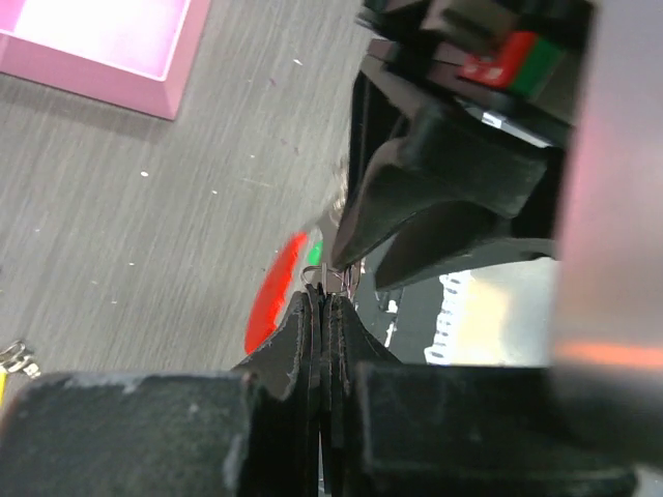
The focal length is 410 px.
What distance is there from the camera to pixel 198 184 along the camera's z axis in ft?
1.21

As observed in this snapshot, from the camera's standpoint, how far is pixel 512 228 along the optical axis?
10.8 centimetres

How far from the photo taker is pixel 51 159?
34.1 cm

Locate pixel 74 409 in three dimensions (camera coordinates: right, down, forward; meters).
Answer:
(-0.021, 0.013, 0.032)

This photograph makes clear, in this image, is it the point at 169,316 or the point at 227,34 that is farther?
the point at 227,34

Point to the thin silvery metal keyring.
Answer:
[317,272]

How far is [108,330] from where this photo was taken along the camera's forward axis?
1.101ft

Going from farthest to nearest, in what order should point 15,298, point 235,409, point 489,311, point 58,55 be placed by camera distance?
point 489,311, point 15,298, point 58,55, point 235,409

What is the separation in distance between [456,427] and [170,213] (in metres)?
0.36

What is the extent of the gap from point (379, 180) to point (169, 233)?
0.30 metres

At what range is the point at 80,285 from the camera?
0.34m

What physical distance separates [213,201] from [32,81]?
0.18 meters

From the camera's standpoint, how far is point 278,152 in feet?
1.28

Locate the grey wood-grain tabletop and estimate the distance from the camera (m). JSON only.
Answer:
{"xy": [155, 228], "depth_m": 0.355}

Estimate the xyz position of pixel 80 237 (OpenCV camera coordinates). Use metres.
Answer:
(-0.212, -0.011, 0.339)

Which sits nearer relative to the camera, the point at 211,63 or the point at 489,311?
the point at 211,63

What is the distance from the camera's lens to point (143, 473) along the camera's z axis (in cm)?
2.9

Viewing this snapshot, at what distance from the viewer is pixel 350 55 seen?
1.385 ft

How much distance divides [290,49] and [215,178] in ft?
0.51
